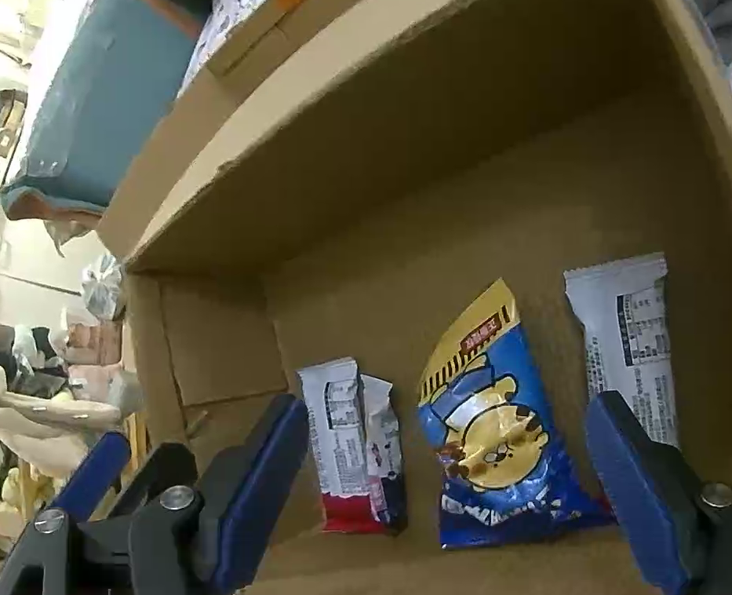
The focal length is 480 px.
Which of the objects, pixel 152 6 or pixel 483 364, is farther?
pixel 152 6

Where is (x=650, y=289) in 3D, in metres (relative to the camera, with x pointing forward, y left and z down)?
(0.154, -0.103, -0.002)

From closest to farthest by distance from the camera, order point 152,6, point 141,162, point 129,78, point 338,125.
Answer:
1. point 338,125
2. point 141,162
3. point 129,78
4. point 152,6

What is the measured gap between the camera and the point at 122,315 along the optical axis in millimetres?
2182

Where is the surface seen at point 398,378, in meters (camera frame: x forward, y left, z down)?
(0.249, -0.016, 0.042)

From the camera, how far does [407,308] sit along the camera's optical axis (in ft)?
0.802

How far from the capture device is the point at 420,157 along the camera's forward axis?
19.7 centimetres

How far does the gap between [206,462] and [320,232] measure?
146 mm

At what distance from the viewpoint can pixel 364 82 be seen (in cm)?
13.5

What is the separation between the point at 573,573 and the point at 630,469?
98 mm

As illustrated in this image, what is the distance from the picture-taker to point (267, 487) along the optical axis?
92mm

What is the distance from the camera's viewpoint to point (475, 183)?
0.708 feet

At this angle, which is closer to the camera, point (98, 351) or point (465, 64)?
point (465, 64)

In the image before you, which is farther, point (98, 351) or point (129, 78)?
point (98, 351)

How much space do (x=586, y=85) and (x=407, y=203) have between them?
112mm

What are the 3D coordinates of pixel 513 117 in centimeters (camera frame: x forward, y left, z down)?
(17.4, -5.6, -7.1)

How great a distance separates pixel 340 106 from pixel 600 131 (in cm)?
10.9

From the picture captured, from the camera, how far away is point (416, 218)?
239mm

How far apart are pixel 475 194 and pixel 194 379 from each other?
0.609 ft

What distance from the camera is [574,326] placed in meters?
0.186

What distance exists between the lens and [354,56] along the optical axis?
0.135 meters

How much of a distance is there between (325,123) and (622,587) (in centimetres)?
18.6

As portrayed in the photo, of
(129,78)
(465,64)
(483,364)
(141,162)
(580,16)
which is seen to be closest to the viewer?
(580,16)
